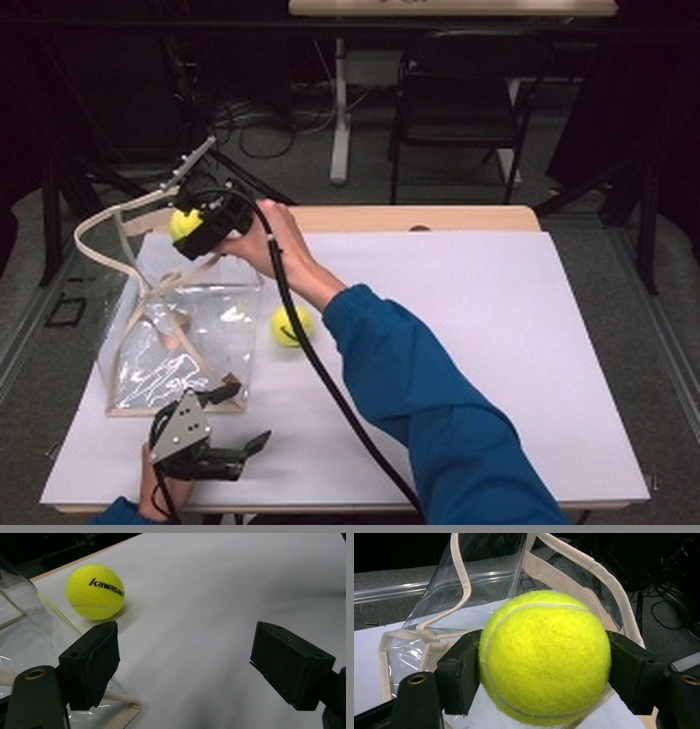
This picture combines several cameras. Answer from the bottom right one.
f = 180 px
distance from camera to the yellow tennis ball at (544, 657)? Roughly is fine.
7 centimeters

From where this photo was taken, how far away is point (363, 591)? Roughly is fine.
106 centimeters

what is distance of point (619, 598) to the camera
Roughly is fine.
17 centimeters

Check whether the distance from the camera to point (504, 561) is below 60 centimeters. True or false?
true

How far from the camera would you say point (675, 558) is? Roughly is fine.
141 centimeters

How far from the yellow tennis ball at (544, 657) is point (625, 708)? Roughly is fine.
33 centimeters

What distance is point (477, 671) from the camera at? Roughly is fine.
8 centimeters

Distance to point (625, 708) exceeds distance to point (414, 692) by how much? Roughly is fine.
26 centimeters

